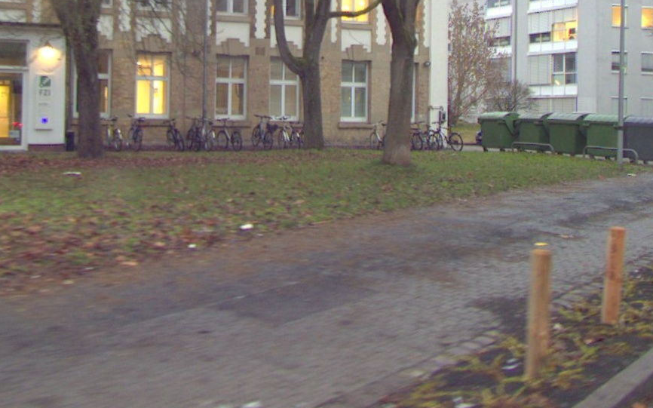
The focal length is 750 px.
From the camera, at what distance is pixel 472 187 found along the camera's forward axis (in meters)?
12.6

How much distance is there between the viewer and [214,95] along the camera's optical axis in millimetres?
26006

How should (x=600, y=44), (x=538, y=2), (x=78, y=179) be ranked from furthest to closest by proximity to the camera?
(x=538, y=2)
(x=600, y=44)
(x=78, y=179)

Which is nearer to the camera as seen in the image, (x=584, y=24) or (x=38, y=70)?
(x=38, y=70)

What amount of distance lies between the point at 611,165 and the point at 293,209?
11.6m

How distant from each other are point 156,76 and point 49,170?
12003 millimetres

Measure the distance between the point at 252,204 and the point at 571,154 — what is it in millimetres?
15821

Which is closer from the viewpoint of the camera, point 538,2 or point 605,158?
point 605,158

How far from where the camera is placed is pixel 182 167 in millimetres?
14642

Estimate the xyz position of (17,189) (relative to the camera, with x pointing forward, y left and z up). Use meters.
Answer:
(11.02, 4.72, 0.18)

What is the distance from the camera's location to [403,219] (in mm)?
9170

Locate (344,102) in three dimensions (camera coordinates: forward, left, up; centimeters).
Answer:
(2917, -69, 376)

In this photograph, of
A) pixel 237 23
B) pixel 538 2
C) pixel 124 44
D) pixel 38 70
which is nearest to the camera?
pixel 38 70

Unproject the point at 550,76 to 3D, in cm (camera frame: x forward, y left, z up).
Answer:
(5643, -1600, 899)

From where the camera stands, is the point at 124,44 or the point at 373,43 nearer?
the point at 124,44

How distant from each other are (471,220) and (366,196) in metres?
2.01

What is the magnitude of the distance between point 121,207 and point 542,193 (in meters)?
6.75

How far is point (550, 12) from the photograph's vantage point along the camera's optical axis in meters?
55.9

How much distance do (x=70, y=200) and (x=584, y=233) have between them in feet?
20.2

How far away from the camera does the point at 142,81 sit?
3042 cm

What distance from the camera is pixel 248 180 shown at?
12523 mm

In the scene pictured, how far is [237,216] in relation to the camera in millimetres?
8729

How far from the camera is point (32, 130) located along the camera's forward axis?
21571 mm
